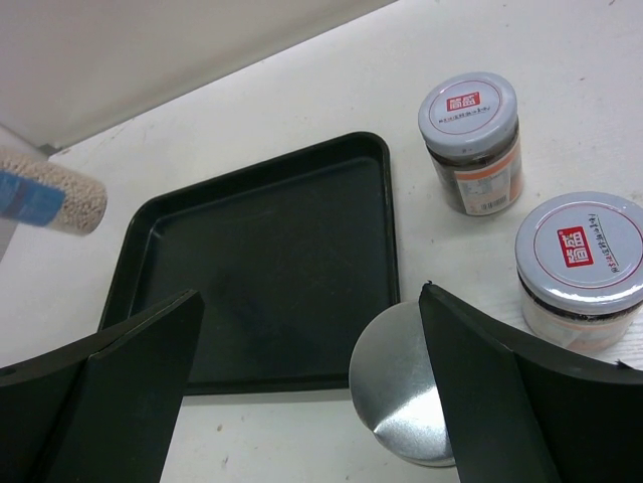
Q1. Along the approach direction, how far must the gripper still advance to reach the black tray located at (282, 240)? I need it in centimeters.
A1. about 18.0cm

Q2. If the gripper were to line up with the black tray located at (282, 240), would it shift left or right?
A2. left

